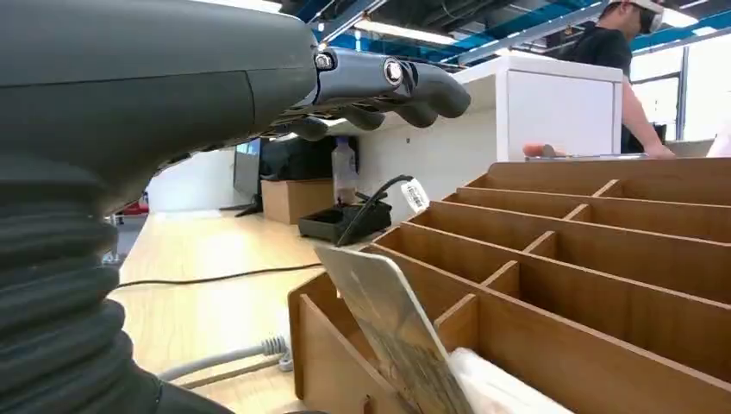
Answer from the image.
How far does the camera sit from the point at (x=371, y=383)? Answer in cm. Roughly 13.1 cm from the viewpoint.
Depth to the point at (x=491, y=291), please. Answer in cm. 13.6 cm or so.
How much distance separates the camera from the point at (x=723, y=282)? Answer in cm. It's roughly 11.3 cm from the lens.
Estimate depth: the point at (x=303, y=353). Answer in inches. 7.8 in from the camera.
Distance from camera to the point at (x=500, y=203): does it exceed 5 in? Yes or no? yes
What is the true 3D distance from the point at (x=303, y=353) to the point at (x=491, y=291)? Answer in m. I'd say 0.110 m.
